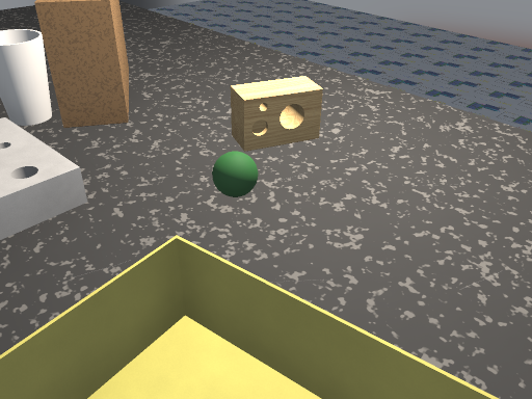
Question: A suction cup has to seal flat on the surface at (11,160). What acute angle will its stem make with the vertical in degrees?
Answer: 0

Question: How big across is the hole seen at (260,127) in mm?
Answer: 19

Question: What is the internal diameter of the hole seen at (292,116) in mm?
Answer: 30

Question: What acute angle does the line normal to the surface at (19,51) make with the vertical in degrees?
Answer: 84

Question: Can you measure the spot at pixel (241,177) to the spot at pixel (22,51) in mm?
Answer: 304

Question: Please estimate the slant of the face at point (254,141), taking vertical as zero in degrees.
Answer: 0

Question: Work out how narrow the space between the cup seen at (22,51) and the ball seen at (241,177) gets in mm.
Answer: 265

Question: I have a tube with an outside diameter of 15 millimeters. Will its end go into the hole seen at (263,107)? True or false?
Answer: false

